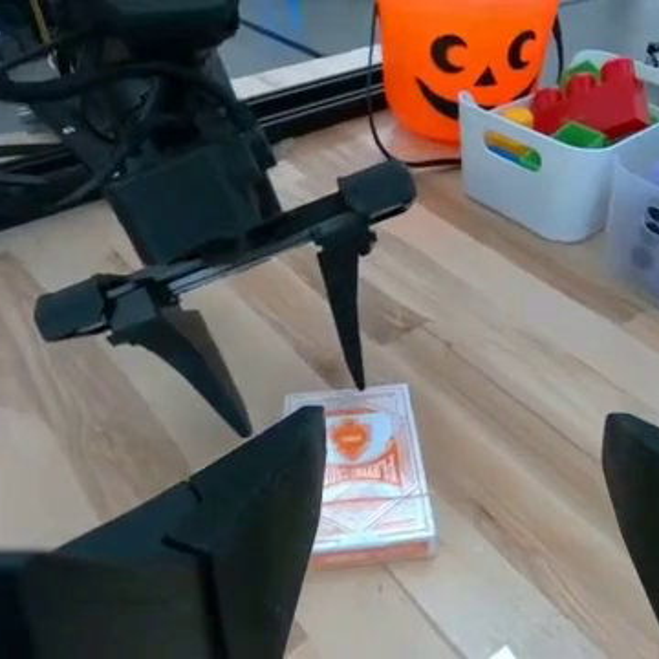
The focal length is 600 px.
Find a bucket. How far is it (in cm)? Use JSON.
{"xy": [460, 44], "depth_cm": 50.2}
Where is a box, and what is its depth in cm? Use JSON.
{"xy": [376, 529], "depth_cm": 26.0}
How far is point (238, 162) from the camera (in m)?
0.230
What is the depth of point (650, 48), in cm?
328.9
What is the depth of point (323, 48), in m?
3.491
